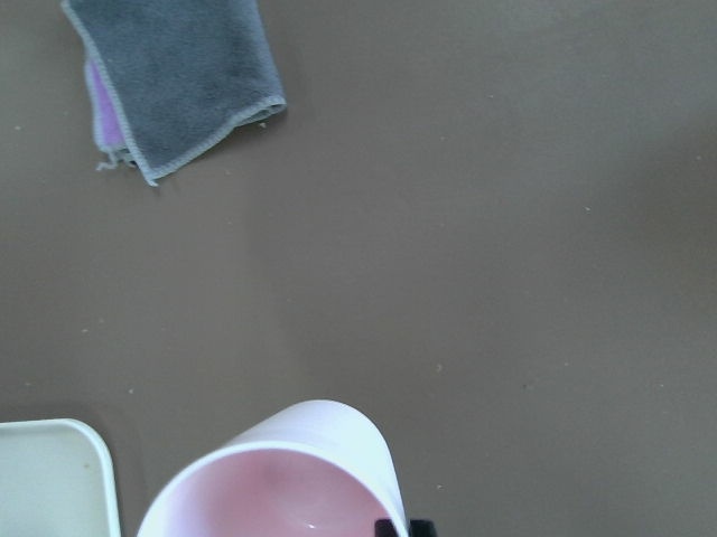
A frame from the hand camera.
is point x=466, y=433 more distant from the lens than point x=70, y=403

No

Is the camera more than 0.12 m away from point x=527, y=219?

Yes

Work out which of point x=268, y=248 and point x=673, y=163 is closer to the camera.

Point x=673, y=163

Which one's further back, point x=435, y=238 or point x=19, y=331?

Point x=19, y=331

Roughly how far is point x=466, y=433 from point x=70, y=403 in the actual scene?

0.266 m

